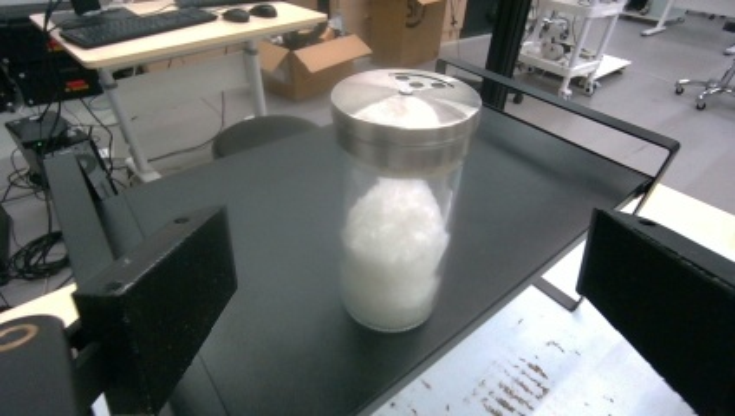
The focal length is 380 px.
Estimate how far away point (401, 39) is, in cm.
255.4
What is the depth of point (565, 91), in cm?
244.8
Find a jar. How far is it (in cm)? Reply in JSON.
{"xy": [404, 196], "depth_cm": 12.0}
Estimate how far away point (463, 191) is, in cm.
25.1
